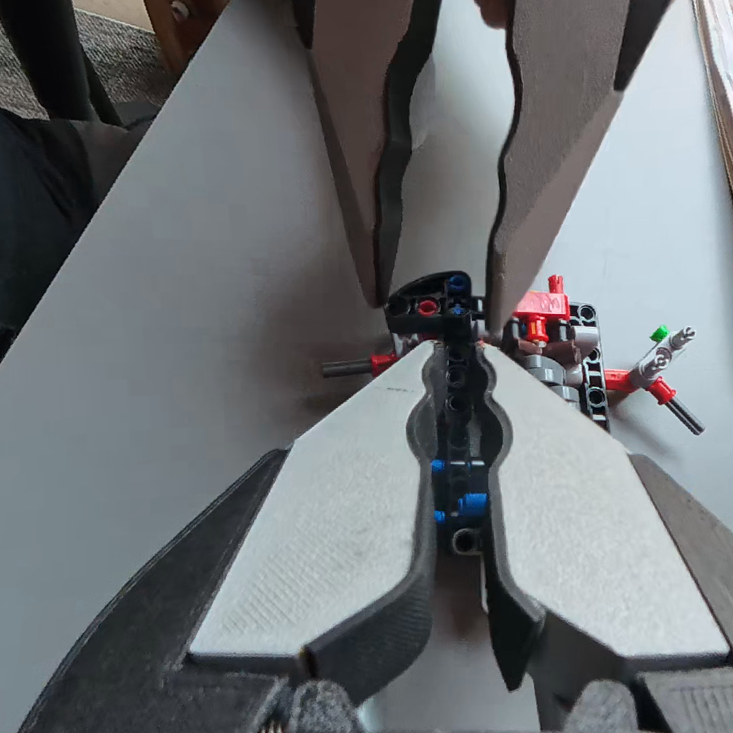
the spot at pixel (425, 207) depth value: 9 in
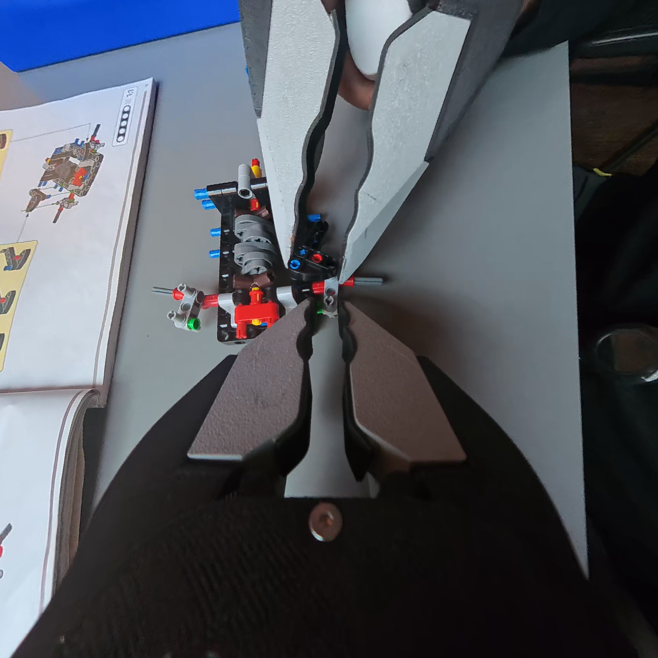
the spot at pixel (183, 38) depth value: 10 in
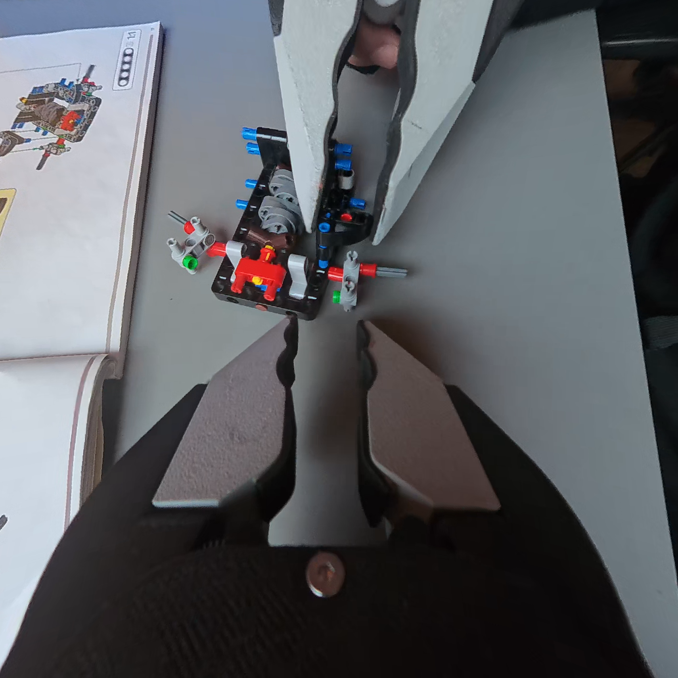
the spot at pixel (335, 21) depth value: 4 in
